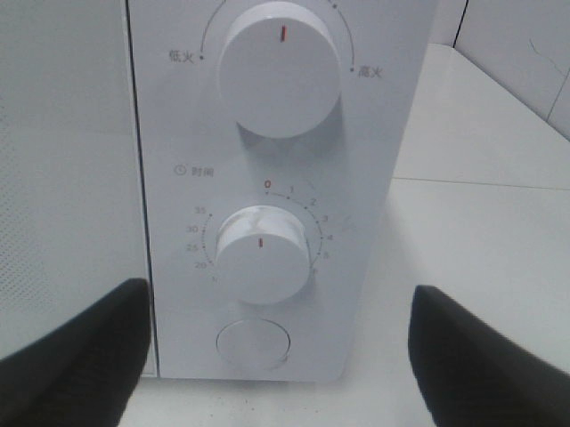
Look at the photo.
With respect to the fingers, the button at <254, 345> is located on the left.
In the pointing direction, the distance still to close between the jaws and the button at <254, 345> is 6.9 cm.
